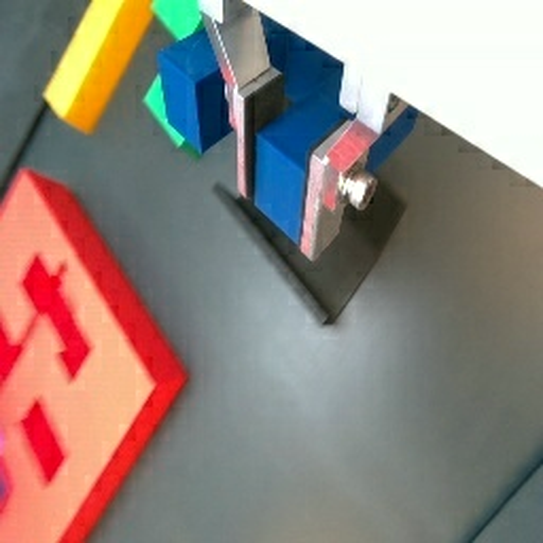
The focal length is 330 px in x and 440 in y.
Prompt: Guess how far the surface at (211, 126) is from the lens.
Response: The depth is 17.9 cm.

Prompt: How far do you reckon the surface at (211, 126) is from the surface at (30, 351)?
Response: ~27.9 cm

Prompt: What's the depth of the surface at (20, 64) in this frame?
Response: 38.7 cm or so.

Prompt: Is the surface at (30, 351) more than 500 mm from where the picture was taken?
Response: no

